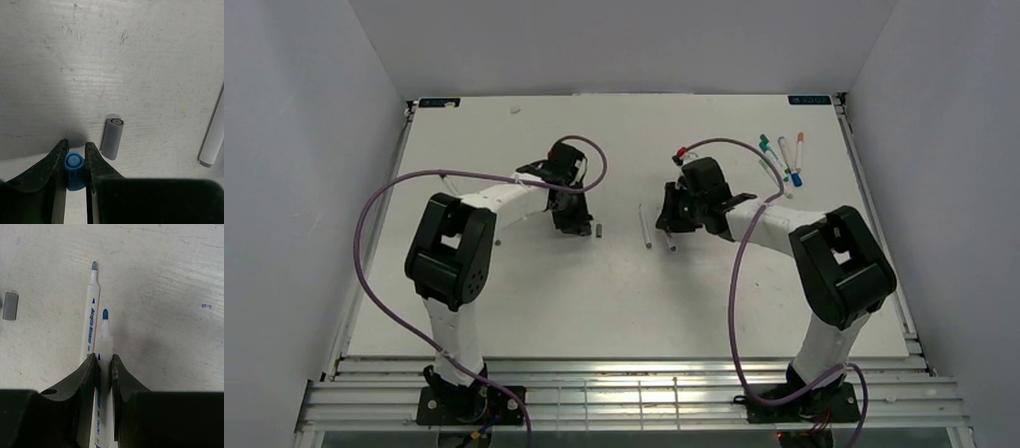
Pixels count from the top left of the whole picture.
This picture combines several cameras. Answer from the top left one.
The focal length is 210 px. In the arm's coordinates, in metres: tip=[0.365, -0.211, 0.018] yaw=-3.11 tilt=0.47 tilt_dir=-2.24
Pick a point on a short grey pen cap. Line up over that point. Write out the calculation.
Short grey pen cap: pixel (112, 138)
Spot straight below the gripper: (76, 142)
Error right in the picture: about 0.025 m
Error up in the picture: about 0.004 m
Picture right, in the arm's axes = (cos(yaw), sin(yaw)) = (cos(-3.11), sin(-3.11)) = (-1.000, -0.032)
Picture up, in the arm's axes = (-sin(yaw), cos(yaw)) = (0.032, -1.000)
Move = error right * picture right + error up * picture up = 0.025 * (-1.000, -0.032) + 0.004 * (0.032, -1.000) = (-0.025, -0.005) m
Target = tip + move = (0.365, -0.211) + (-0.025, -0.005) = (0.340, -0.216) m
Distance to move = sqrt((-0.025)^2 + (-0.005)^2) = 0.025 m
Lined up already (within 0.02 m)? 0.025 >= 0.02, so no
